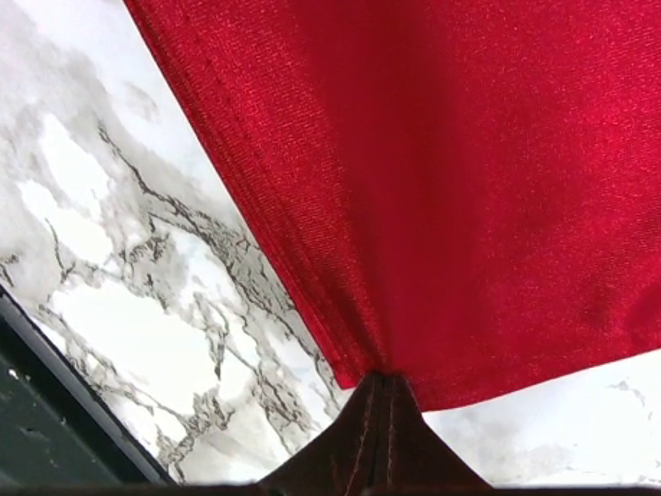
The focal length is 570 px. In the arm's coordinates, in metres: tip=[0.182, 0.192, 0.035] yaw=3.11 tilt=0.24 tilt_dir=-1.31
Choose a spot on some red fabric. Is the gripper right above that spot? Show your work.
Red fabric: pixel (511, 176)
Where the gripper would land: (392, 337)
Offset right in the image ≈ 0.029 m
Offset up in the image ≈ 0.049 m
Image right, in the arm's axes = (cos(yaw), sin(yaw)) = (cos(3.11), sin(3.11)) = (-1.000, 0.032)
Image up, in the arm's axes = (-sin(yaw), cos(yaw)) = (-0.032, -1.000)
Move = offset right × image right + offset up × image up = 0.029 × (-1.000, 0.032) + 0.049 × (-0.032, -1.000) = (-0.031, -0.048) m
New position = tip + move = (0.182, 0.192) + (-0.031, -0.048) = (0.151, 0.144) m
Distance to move = √((-0.031)² + (-0.048)²) = 0.057 m
Lined up (within 0.02 m)? 0.057 ≥ 0.02, so no
